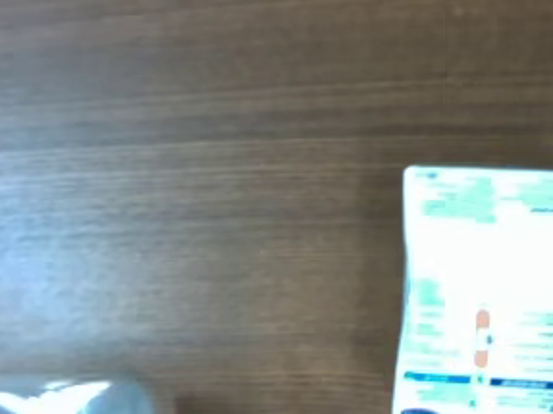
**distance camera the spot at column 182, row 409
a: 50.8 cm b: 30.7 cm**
b

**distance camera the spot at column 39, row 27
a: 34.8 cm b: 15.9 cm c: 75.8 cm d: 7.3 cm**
a

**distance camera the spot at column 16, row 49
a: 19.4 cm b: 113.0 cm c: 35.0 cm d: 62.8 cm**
c

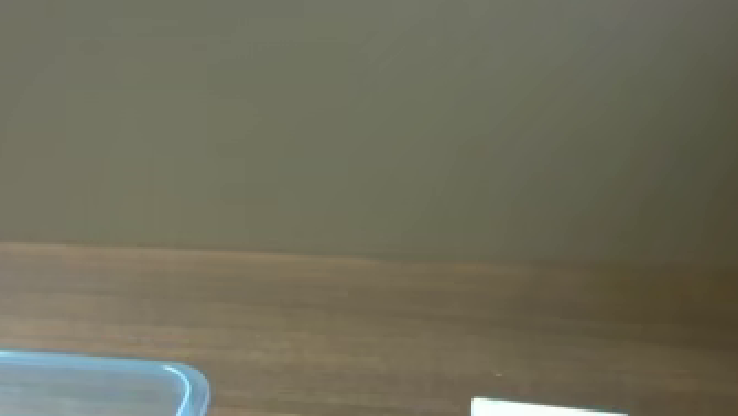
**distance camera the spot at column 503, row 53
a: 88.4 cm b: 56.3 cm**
b

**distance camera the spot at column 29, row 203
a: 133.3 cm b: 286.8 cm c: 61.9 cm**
c

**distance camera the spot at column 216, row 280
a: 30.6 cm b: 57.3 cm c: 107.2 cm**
b

